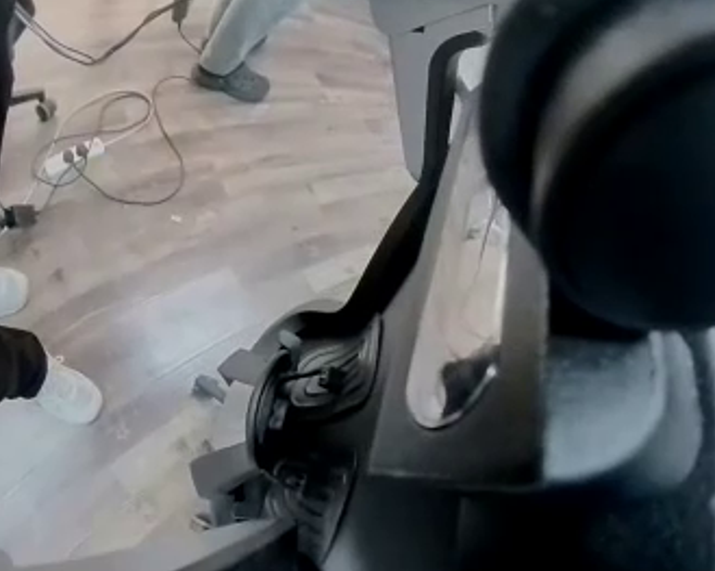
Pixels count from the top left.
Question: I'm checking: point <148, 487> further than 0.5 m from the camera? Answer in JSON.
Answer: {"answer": true}

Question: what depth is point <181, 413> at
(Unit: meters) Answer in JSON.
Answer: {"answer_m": 0.83}

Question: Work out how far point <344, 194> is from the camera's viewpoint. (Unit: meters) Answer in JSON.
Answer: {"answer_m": 1.39}

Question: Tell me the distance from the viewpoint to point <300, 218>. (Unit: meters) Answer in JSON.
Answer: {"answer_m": 1.24}

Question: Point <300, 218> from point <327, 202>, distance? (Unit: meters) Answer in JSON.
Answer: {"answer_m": 0.14}

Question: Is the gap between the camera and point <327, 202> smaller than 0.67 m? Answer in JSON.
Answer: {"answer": false}

